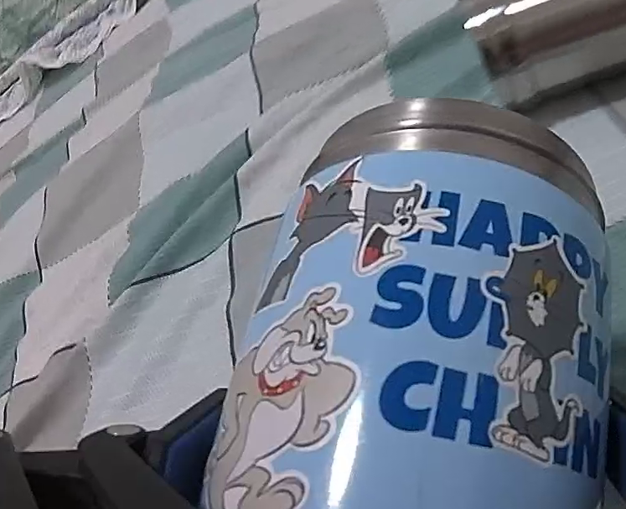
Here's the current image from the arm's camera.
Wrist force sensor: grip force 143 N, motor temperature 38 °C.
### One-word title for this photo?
Cartoons

### Is it more than 32 centimeters from the camera to point (19, 165)?
Yes

### Is the camera more than 24 centimeters away from the light-blue cartoon-printed cup at (444, 352)?
No

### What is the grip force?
143 N

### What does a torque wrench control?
How tightly a fastener is turned

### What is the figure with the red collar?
It is a drawing of a bulldog.

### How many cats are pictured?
There are two pictured cats.

